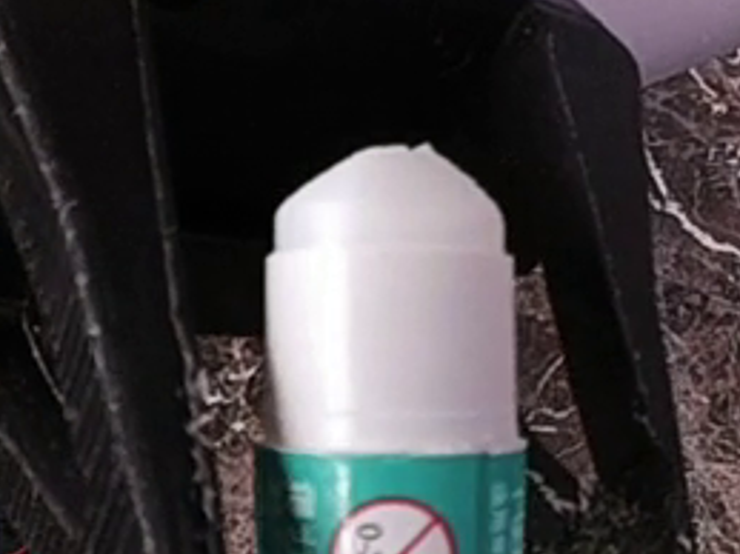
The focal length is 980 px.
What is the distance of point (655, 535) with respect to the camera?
0.321 ft

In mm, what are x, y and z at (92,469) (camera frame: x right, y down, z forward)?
(-23, 16, 79)

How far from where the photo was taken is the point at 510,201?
4.87 inches

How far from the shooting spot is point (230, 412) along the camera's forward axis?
580mm

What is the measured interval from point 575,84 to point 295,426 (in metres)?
0.069

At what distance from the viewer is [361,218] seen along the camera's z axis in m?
0.075

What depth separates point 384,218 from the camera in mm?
75

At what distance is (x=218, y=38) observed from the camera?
121 mm

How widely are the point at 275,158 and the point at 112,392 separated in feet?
0.218

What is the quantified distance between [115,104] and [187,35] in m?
0.036

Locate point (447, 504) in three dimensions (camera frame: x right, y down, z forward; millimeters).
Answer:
(6, 17, 72)

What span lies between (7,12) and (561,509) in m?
0.077

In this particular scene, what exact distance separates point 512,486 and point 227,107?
2.84 inches

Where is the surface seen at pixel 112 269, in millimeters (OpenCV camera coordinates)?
(-21, -1, 79)

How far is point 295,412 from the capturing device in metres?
0.075

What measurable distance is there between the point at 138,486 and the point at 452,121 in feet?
0.260

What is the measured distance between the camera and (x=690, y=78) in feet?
2.232

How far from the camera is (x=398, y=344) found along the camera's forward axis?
73 millimetres
